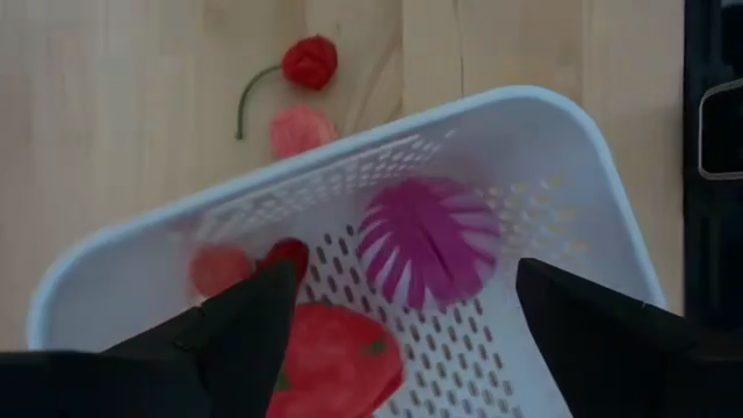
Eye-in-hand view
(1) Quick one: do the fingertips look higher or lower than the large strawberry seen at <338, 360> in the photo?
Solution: higher
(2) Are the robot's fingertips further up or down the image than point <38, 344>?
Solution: up
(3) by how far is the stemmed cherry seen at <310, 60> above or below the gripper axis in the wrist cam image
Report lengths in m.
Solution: up 0.062 m
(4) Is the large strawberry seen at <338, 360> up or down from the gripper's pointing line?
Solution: down
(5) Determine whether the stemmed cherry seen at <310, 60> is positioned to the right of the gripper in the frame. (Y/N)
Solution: N
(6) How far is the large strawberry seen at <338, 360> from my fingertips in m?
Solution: 0.065 m
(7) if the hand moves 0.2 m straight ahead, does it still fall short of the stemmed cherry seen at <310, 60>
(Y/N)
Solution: N
